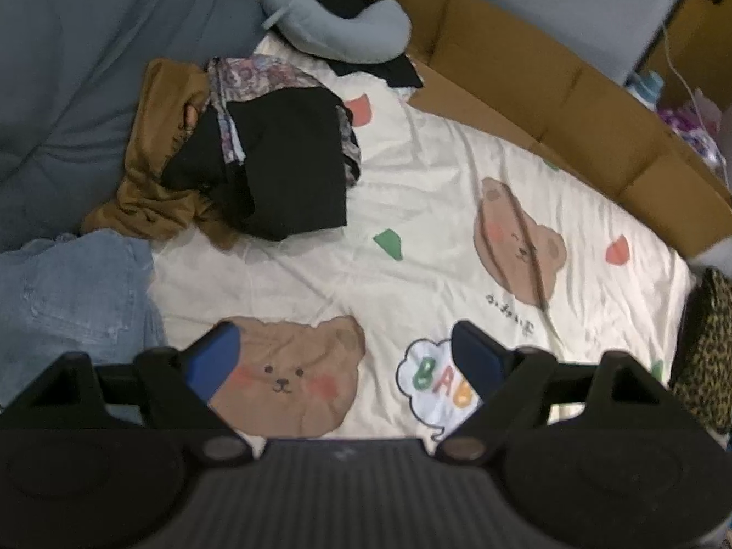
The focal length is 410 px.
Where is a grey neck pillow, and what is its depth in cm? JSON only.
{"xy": [377, 34], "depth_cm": 71.2}
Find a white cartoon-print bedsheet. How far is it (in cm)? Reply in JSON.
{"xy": [462, 225], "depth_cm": 67.0}
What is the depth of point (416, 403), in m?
0.53
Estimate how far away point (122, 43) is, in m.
0.49
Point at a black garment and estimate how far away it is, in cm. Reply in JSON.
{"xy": [288, 188], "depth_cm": 54.9}
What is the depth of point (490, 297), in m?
0.62
